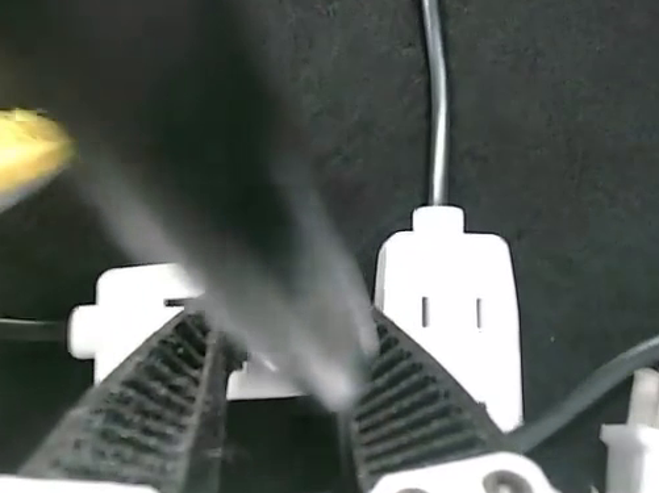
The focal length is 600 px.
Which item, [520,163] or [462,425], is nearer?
[462,425]

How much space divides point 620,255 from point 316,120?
83 millimetres

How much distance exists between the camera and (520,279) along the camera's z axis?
0.148 meters

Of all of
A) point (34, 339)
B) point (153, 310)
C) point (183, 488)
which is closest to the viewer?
point (183, 488)

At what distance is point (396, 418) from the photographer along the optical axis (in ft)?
0.307

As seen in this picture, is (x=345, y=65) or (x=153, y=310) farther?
(x=345, y=65)

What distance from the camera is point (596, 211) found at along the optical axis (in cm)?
15.0

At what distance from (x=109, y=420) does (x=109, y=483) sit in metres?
0.012

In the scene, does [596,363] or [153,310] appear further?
[596,363]

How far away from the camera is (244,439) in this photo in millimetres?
142

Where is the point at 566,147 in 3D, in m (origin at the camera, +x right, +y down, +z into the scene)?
(0.060, -0.025, 0.152)

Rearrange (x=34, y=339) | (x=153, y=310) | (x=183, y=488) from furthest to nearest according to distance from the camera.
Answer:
(x=34, y=339), (x=153, y=310), (x=183, y=488)

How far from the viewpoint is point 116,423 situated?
89 millimetres

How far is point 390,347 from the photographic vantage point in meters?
0.109

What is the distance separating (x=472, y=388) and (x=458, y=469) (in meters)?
0.046

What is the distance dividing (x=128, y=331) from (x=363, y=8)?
10.0 centimetres

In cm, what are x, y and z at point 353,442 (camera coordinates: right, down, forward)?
(0.4, 2.9, 9.1)

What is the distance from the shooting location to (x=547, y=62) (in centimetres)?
15.4

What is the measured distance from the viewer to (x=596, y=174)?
151mm

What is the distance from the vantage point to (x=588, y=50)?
0.154 meters

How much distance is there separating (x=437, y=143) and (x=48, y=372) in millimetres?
110

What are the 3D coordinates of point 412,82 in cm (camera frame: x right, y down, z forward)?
(2.1, -4.3, 15.3)

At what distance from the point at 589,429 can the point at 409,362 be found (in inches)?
2.61
